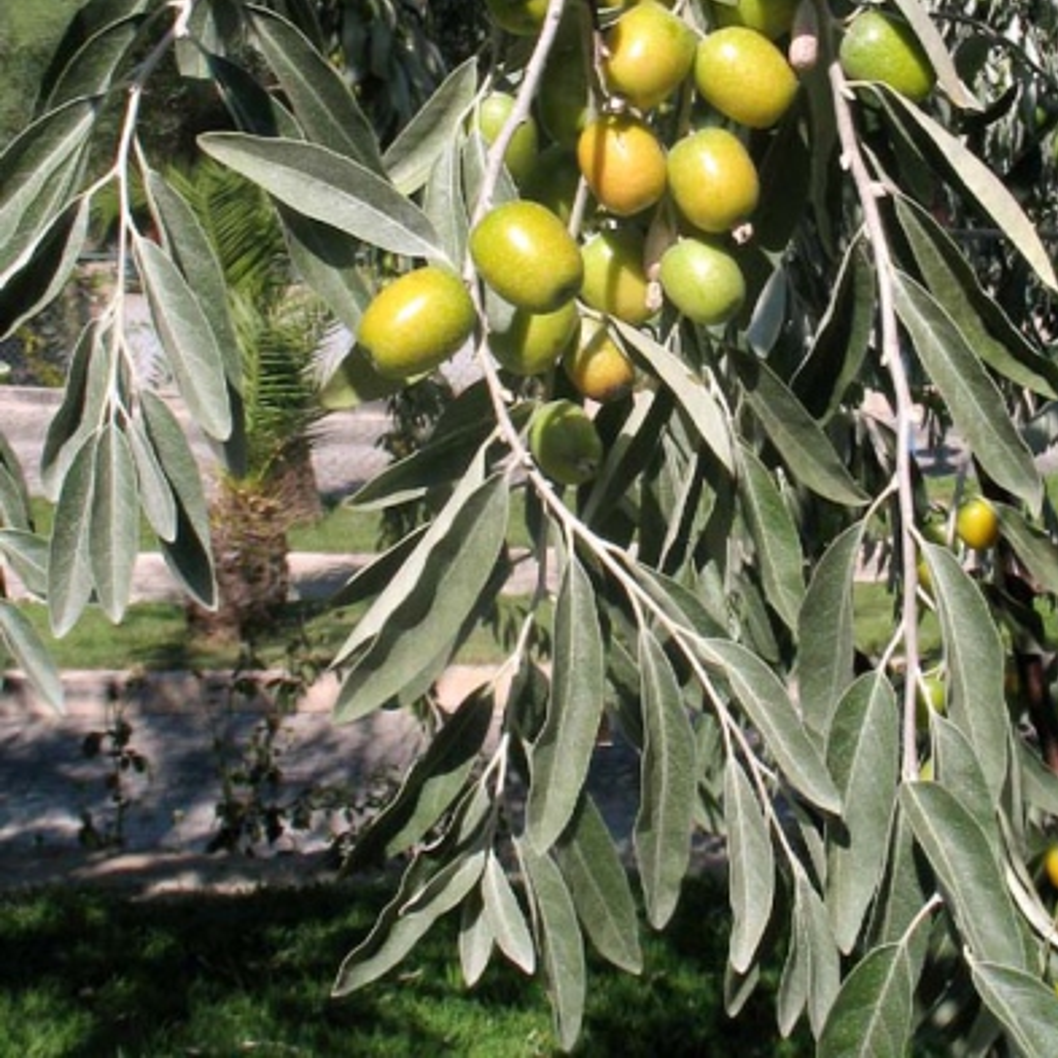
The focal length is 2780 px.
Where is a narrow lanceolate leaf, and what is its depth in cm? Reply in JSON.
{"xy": [663, 784], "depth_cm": 53.3}
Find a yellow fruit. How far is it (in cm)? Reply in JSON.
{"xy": [415, 324], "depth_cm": 50.0}
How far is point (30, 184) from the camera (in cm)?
54.7
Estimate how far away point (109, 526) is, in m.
0.55
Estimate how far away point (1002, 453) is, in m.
0.54
